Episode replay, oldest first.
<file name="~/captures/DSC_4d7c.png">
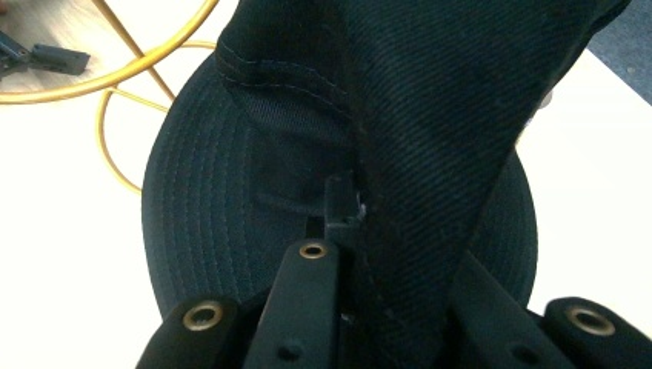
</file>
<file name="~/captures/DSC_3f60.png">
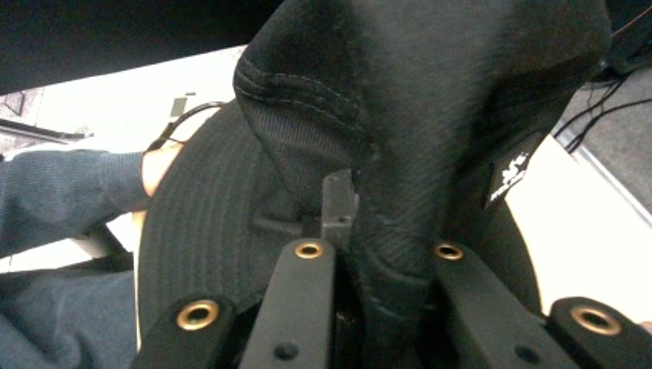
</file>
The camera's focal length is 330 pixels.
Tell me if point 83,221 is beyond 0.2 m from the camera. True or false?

true

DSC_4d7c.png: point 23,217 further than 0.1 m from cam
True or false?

true

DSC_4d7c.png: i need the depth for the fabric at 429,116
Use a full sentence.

The depth at the fabric at 429,116 is 0.058 m.

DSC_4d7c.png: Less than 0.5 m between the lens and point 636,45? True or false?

false

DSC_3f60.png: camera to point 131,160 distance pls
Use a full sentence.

Along the camera's viewing axis, point 131,160 is 0.392 m out.

